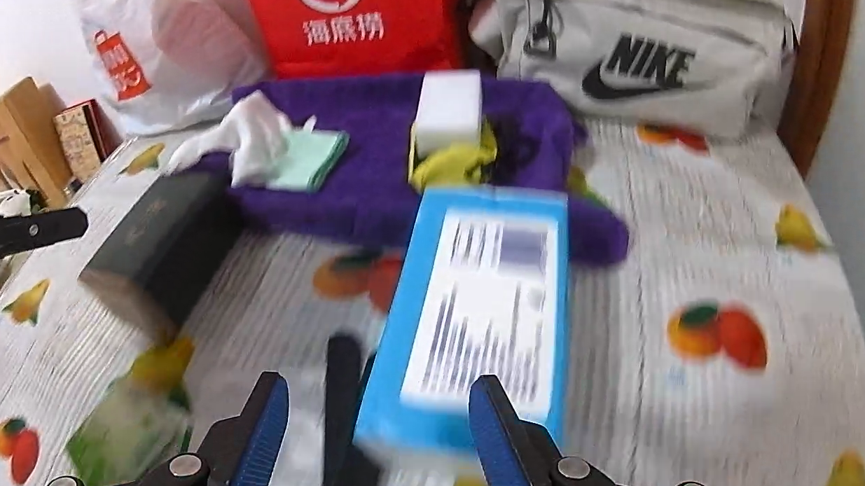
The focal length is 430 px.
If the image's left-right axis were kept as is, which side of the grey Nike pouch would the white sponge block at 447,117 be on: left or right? Left
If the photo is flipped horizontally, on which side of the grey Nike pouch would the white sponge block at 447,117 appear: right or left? Right
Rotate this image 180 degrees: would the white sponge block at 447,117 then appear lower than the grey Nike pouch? No
